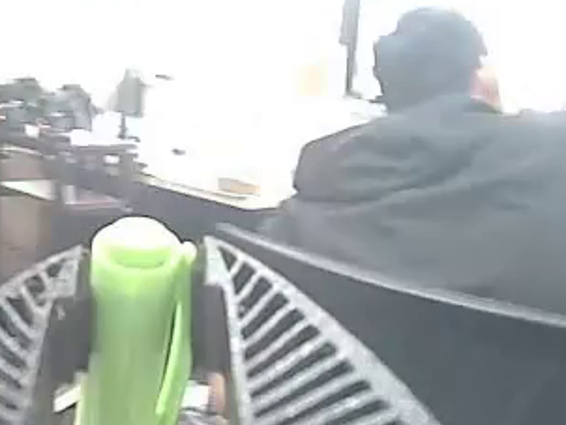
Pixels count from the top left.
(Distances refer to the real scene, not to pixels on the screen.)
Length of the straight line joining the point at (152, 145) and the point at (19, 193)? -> about 0.4 metres
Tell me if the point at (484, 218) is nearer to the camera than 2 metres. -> yes
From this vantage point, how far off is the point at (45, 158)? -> about 2.3 metres
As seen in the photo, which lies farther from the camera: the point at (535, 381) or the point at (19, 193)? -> the point at (19, 193)
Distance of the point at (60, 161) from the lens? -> about 2.3 metres
